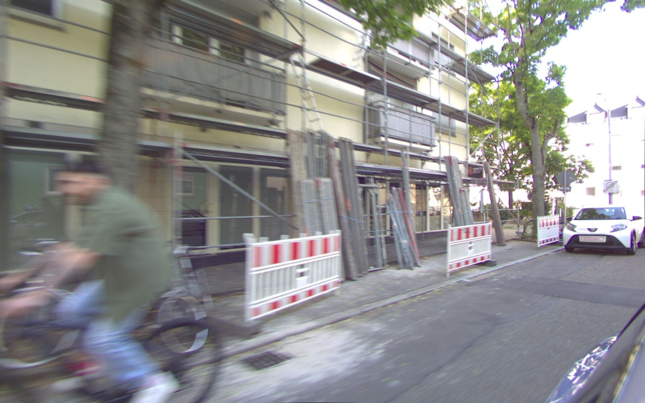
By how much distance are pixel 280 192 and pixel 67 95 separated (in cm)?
494

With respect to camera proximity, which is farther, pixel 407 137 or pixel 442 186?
pixel 442 186

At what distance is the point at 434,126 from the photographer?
1233 cm

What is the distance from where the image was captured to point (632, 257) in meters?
9.04

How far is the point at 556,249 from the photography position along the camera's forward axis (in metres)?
11.1

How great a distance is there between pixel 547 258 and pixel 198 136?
9856mm

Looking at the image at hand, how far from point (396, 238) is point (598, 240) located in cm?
690

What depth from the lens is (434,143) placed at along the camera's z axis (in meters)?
12.3

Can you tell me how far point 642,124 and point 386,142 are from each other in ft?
151

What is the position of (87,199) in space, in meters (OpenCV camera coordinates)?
(-1.42, 0.01, 2.05)

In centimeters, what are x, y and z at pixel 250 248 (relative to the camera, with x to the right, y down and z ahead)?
(-164, 119, 812)

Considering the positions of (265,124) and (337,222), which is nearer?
(337,222)

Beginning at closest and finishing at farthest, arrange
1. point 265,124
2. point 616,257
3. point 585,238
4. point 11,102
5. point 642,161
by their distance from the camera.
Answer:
point 11,102, point 265,124, point 616,257, point 585,238, point 642,161

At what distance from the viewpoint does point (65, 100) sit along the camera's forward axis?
5182 millimetres

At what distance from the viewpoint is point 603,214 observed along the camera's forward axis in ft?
35.2

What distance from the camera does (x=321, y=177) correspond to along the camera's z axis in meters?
6.66

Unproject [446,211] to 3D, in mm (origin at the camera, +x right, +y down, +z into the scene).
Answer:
(5533, 557, 14373)

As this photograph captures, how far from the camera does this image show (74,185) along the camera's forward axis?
2.03 m

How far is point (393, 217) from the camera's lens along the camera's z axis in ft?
27.9

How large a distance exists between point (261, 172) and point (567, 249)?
10.5m

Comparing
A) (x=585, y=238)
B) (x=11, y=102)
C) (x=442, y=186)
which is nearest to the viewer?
(x=11, y=102)

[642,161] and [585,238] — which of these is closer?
[585,238]

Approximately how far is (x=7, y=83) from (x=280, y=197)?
18.4 feet
